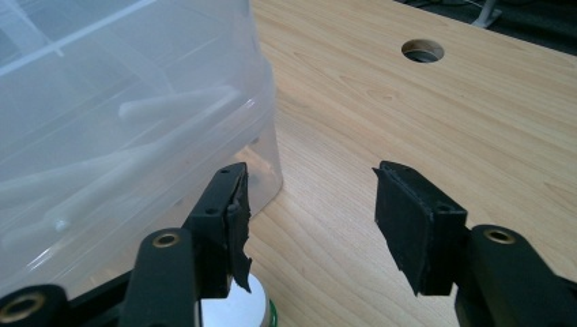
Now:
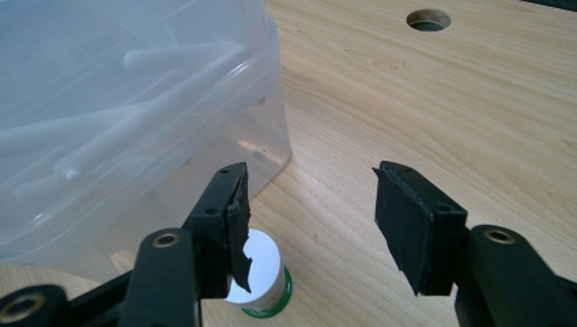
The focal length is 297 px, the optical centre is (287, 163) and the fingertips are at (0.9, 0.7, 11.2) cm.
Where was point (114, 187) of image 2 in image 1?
[106, 233]
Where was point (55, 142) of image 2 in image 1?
[46, 193]
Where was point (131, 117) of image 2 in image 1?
[126, 164]
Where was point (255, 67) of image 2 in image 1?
[250, 110]
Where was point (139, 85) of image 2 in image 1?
[134, 133]
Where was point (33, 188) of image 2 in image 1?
[21, 238]
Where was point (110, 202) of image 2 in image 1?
[101, 247]
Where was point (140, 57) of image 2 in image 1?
[136, 108]
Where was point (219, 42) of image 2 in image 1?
[215, 88]
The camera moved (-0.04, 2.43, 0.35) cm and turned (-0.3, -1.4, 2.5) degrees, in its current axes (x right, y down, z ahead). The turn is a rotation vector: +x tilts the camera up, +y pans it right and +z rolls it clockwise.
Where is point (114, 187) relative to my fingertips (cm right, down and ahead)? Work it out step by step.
Same point in image 1: (106, 233)
Lens distortion: small
Corrected for the turn = (106, 233) rotated by (0.3, 1.4, -2.5) degrees = (119, 238)
Parallax in y = 238 − 187 = 51 px
Pixels from centre = 238 − 163 = 75 px
Depth = (focal length × move down − pixels from centre × move ahead) / parallax = (297 × 2.43 − 75 × 0.35) / 51 = (721.71 − 26.25) / 51 = 695.46 / 51 = 13.6 cm
Right of the camera = (x − centre x) × depth / focal length = (114 − 287) × 13.6 / 297 = -7.9 cm
Down from the camera = (y − centre y) × depth / focal length = (187 − 163) × 13.6 / 297 = 1.1 cm
Offset = (right, down, depth) − fingertips = (-7.9, 1.1, 13.6) − (0.9, 0.7, 11.2) = (-8.8, 0.4, 2.4) cm
Between the fingers? no
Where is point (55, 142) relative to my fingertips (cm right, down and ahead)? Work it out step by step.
Same point in image 1: (46, 193)
Lens distortion: small
Corrected for the turn = (46, 193) rotated by (0.3, 1.4, -2.5) degrees = (59, 201)
Parallax in y = 201 − 142 = 59 px
Pixels from centre = 201 − 163 = 38 px
Depth = (focal length × move down − pixels from centre × move ahead) / parallax = (297 × 2.43 − 38 × 0.35) / 59 = (721.71 − 13.3) / 59 = 708.41 / 59 = 12.0 cm
Right of the camera = (x − centre x) × depth / focal length = (55 − 287) × 12.0 / 297 = -9.4 cm
Down from the camera = (y − centre y) × depth / focal length = (142 − 163) × 12.0 / 297 = -0.8 cm
Offset = (right, down, depth) − fingertips = (-9.4, -0.8, 12.0) − (0.9, 0.7, 11.2) = (-10.3, -1.5, 0.8) cm
Between the fingers? no
